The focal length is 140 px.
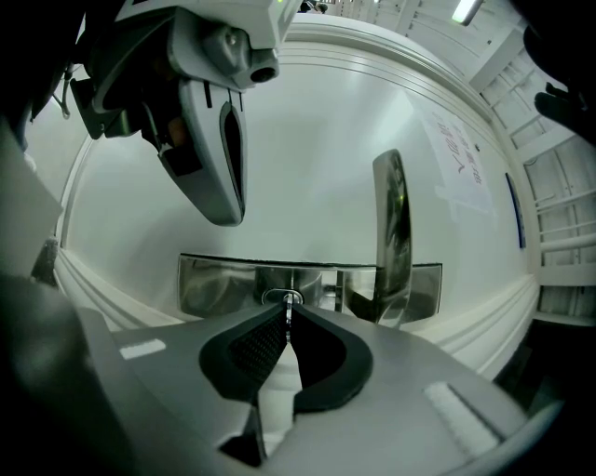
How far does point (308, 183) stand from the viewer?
0.155m

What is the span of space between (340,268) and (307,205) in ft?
0.244

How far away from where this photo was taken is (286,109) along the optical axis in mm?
173

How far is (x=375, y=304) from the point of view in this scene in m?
0.081

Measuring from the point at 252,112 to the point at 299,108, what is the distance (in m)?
0.073

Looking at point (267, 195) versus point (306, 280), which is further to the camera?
point (267, 195)

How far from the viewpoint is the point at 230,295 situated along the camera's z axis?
0.415 ft

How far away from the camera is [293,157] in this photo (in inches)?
6.30

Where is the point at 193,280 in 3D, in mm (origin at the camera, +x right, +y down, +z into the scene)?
(-115, 51, 132)

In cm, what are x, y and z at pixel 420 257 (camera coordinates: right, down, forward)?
(15.5, 2.8, 14.1)

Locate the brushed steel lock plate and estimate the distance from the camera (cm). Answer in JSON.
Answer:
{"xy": [215, 284], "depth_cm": 13.0}

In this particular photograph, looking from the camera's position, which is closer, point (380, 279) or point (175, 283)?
point (380, 279)

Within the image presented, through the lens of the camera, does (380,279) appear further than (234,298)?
No

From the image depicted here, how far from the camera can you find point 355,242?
145 mm

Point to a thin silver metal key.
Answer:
(290, 308)

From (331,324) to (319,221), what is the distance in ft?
0.332

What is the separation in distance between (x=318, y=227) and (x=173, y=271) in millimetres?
182

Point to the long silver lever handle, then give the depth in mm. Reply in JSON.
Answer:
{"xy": [391, 233], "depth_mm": 82}

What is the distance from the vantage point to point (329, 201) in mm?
152

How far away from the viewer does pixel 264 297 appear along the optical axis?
12.4cm
